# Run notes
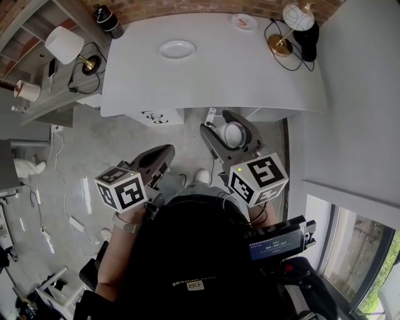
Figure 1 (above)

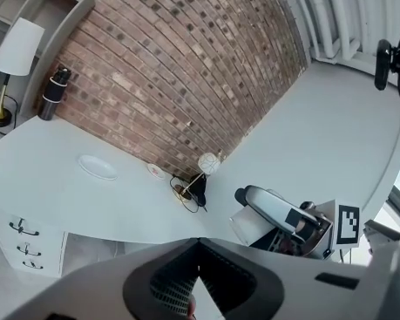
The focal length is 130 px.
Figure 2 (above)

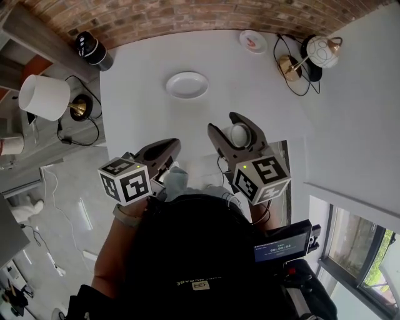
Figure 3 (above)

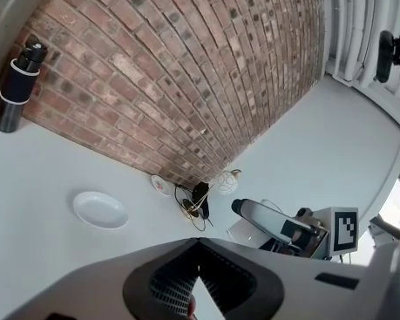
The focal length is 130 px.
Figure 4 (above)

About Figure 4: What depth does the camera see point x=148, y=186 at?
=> Somewhere near 0.648 m.
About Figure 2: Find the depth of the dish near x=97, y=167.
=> It's roughly 0.482 m from the lens.
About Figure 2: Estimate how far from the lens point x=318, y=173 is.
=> Point x=318, y=173 sits about 0.758 m away.
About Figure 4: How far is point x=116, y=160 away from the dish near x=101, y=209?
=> I get 0.306 m.
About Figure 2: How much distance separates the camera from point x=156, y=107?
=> Estimated at 0.752 m.
